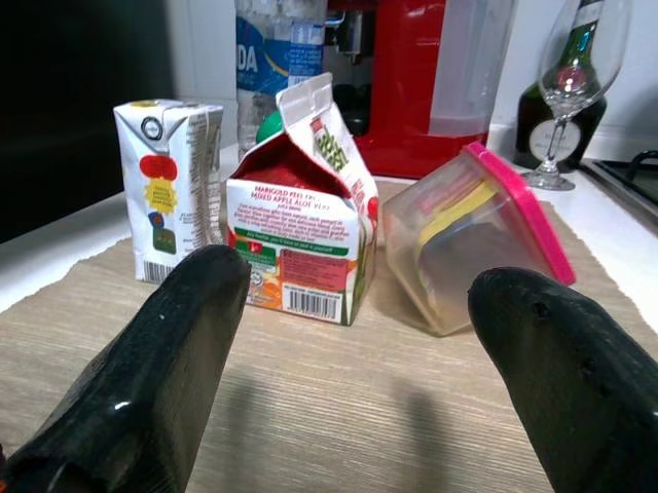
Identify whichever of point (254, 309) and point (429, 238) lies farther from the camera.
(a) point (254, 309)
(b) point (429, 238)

a

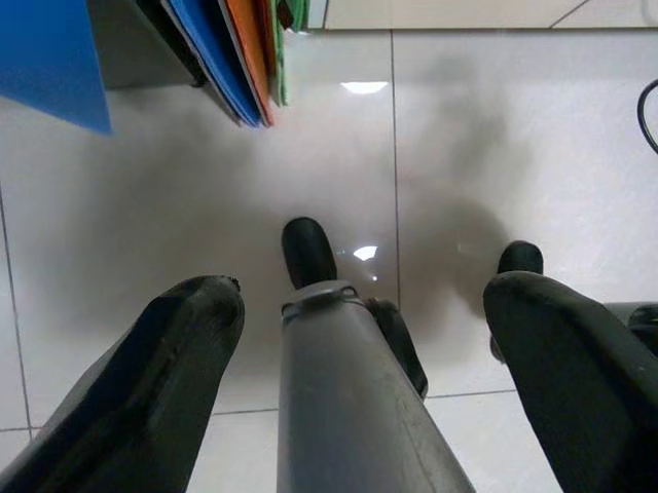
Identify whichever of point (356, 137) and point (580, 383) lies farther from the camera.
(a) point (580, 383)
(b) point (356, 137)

b

